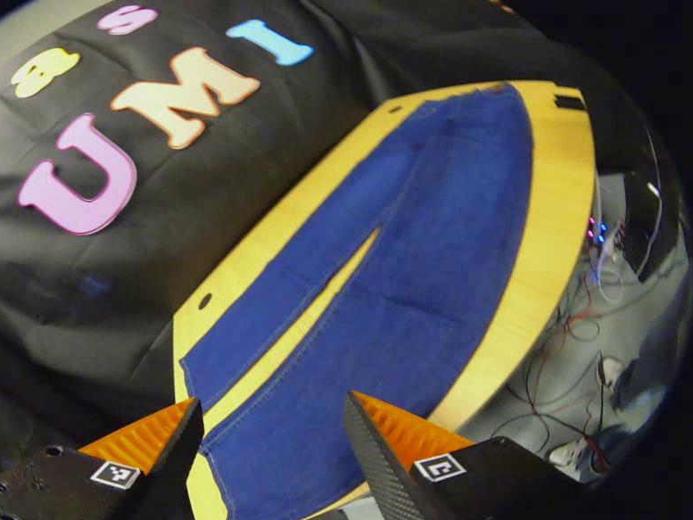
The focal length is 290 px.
How far into the scene is the surface at (99, 104), counting from the camera (centimeters)? Answer in JSON. -> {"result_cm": 42.7}
Estimate the distance from the camera to the surface at (160, 351). Give it in centimeters. Answer in JSON. -> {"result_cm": 72.3}
Along the viewing direction, how far away is the surface at (507, 273) (centimeters)? Answer in JSON. -> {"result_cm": 25.0}
I need to know: is the surface at (75, 221) nearer the camera than the surface at (421, 236) is? Answer in JSON. -> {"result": false}
If you measured straight from the surface at (160, 351) to the surface at (507, 273) with a ruler, what would you get (centimeters)? Answer in JSON. -> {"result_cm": 93.8}
What is the distance between the camera and the surface at (58, 330) (centimeters)? Answer in JSON. -> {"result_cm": 47.7}
